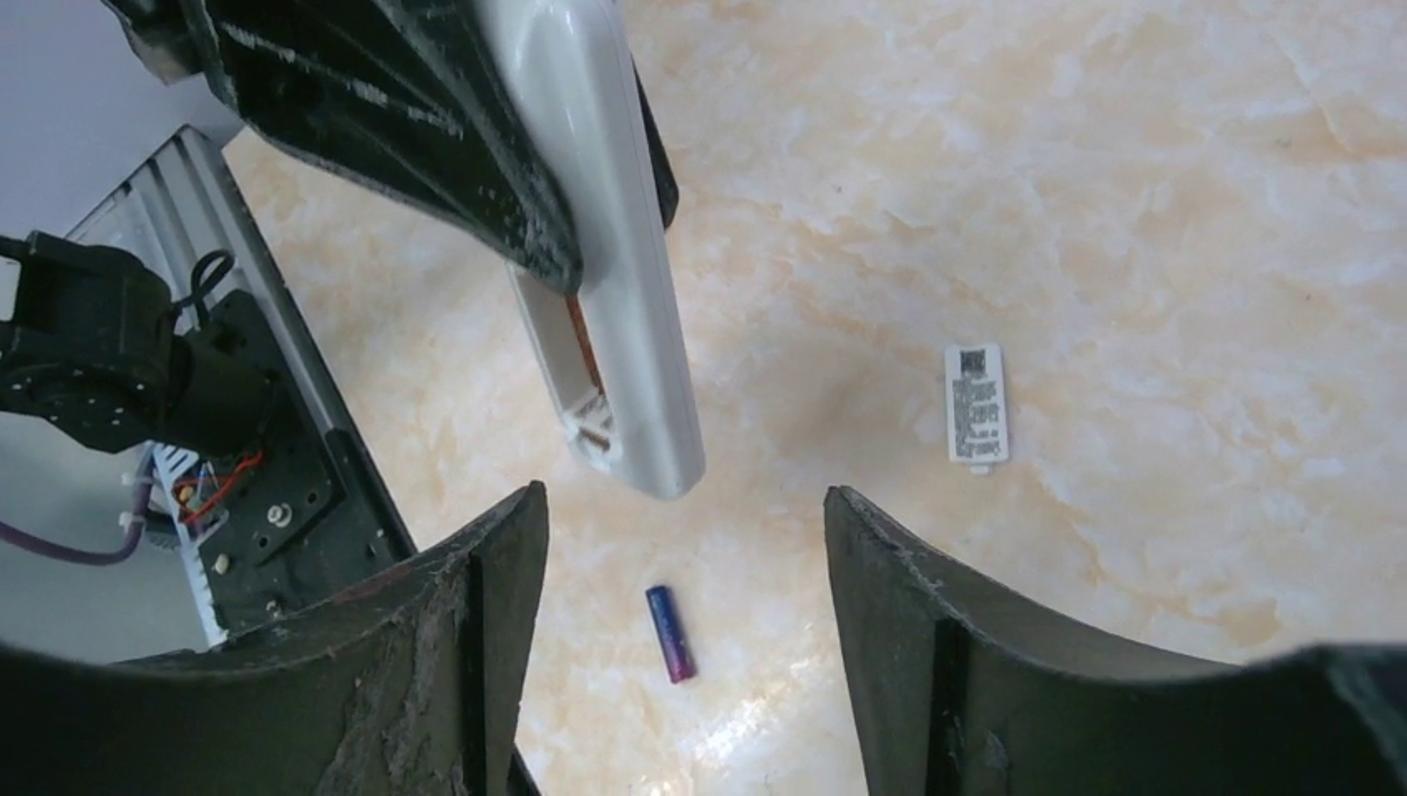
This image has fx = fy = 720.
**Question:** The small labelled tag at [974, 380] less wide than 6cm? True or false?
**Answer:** True

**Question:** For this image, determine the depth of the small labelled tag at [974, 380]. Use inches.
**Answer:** 12.5

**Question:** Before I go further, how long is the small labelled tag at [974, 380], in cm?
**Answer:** 5.7

